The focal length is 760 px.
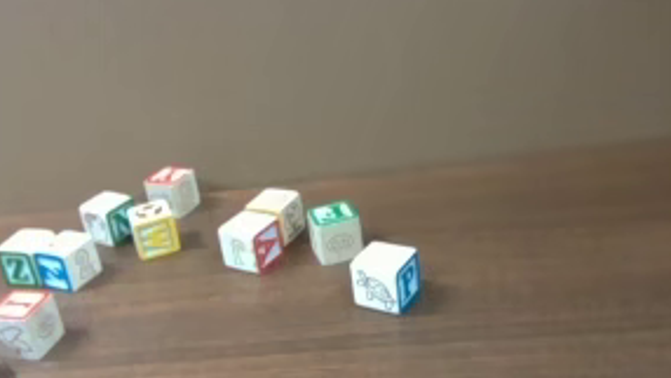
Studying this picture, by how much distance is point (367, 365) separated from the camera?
1.346 feet

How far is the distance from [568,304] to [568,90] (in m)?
0.231

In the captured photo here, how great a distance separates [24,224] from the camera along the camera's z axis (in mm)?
639

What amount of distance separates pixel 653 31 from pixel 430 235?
0.241 meters

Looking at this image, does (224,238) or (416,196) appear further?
(416,196)

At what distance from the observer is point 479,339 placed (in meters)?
0.420

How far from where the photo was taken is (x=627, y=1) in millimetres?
580

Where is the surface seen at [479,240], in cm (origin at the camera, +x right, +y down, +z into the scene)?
(9.7, 3.5, 51.6)

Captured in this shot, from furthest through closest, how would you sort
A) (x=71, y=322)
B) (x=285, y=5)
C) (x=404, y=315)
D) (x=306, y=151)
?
(x=306, y=151) > (x=285, y=5) > (x=71, y=322) > (x=404, y=315)

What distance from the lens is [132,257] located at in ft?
1.829

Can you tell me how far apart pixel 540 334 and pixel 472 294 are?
5.5cm

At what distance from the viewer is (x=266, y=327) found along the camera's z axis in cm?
45.4

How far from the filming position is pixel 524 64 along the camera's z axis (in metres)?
0.602

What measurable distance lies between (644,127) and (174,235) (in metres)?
0.383

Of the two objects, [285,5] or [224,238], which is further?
[285,5]

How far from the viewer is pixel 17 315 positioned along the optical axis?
44.4 centimetres

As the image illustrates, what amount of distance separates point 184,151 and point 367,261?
0.807ft

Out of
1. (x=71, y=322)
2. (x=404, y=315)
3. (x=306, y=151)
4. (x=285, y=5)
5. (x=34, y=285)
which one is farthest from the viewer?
(x=306, y=151)

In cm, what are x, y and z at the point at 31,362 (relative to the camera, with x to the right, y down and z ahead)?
(-18.3, 10.4, 45.0)

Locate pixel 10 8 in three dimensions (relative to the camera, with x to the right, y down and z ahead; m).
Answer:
(-0.253, -0.140, 0.584)

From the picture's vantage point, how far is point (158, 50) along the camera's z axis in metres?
0.598

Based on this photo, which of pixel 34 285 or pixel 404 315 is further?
pixel 34 285

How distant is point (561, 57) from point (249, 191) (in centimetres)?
27.2
